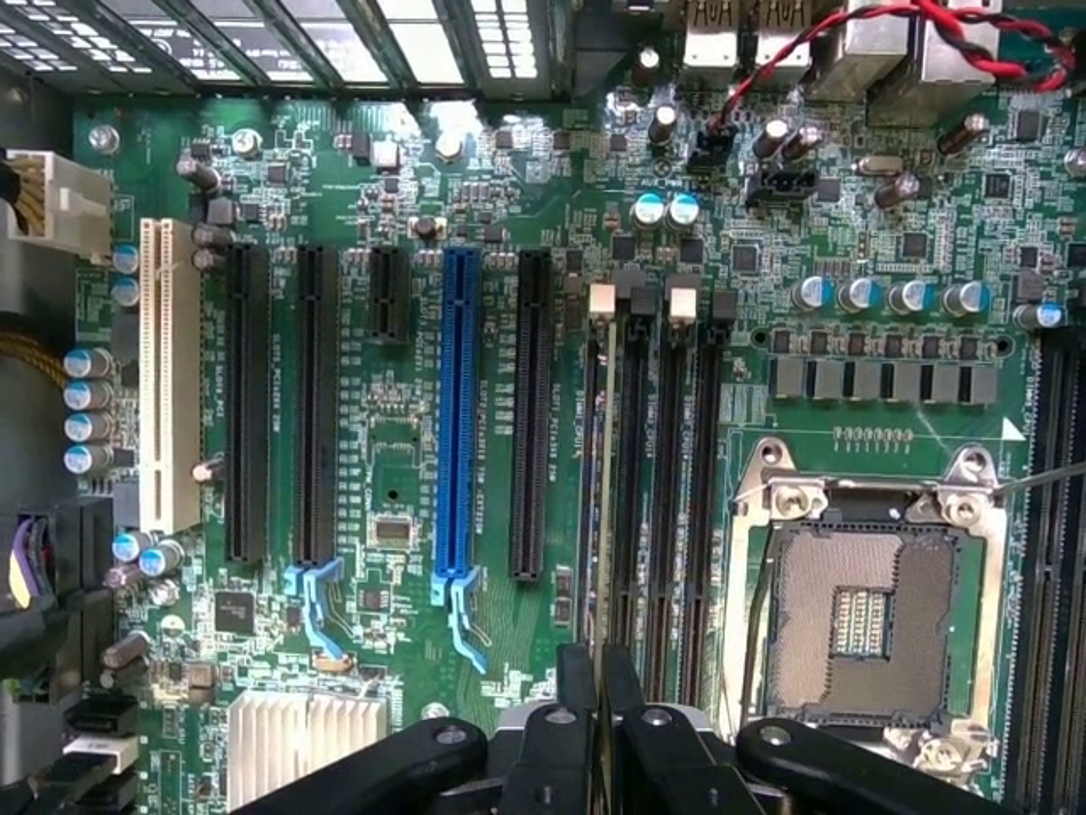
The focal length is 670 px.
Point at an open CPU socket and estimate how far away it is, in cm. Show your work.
Position in the image: (857, 620)
Opposite edges: (727, 590), (999, 611)
Apparent span = sqrt((999 - 727)^2 + (611 - 590)^2) = 273 px
Actual span: about 7.7 cm
Depth = focal length * actual span / apparent span = 670 * 7.7 / 273 = 18.9 cm
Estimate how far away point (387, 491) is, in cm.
19.5
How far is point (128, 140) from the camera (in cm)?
19.1
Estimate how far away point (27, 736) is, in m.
0.195
